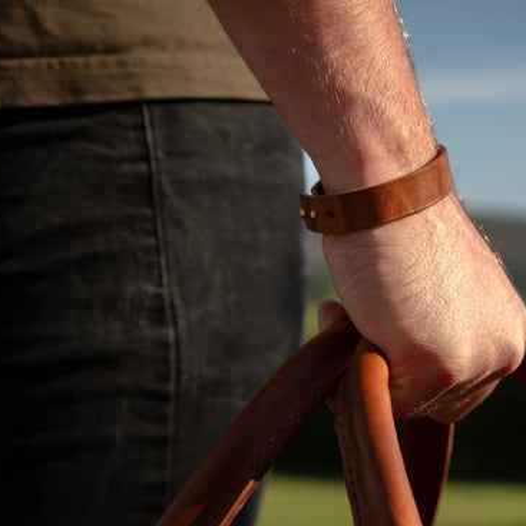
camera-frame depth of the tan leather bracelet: 0.62m
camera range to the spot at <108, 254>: 0.74m
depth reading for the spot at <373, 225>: 0.62m
